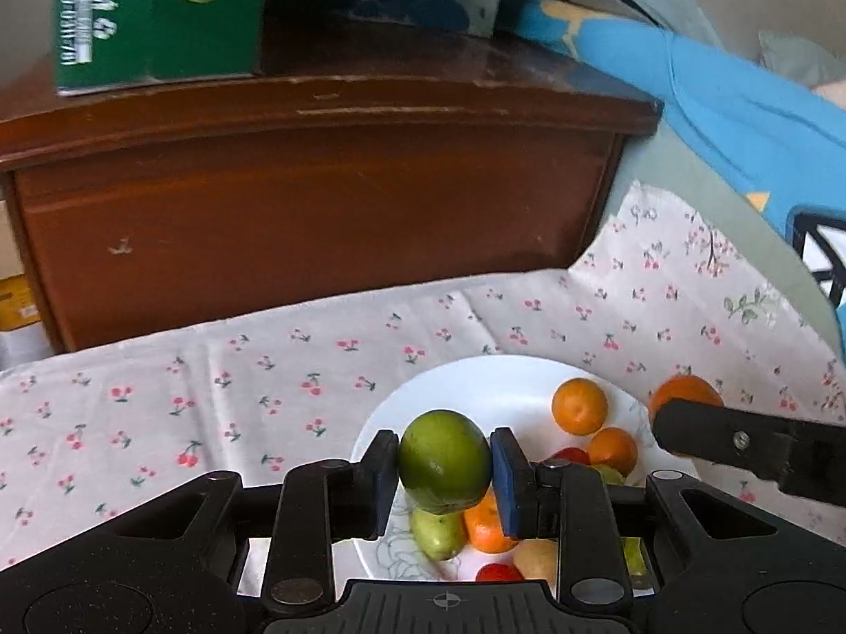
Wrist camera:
The orange at [579, 406] has a width of 1.3 inches.
